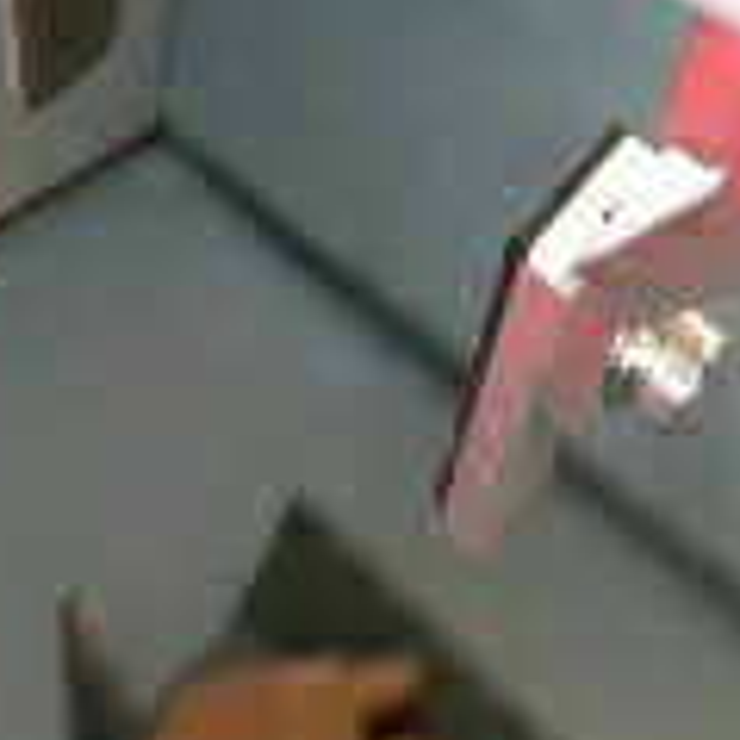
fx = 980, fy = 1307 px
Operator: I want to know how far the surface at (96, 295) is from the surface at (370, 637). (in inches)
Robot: approx 7.7 inches
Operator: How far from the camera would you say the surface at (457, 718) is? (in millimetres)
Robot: The surface at (457, 718) sits about 311 millimetres away.
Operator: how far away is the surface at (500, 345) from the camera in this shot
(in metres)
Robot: The surface at (500, 345) sits about 0.115 metres away.
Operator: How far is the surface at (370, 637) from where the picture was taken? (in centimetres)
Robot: Estimated at 32.4 centimetres.
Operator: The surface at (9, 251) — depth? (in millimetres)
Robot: The camera is 449 millimetres from the surface at (9, 251).
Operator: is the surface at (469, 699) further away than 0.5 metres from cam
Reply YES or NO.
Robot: NO
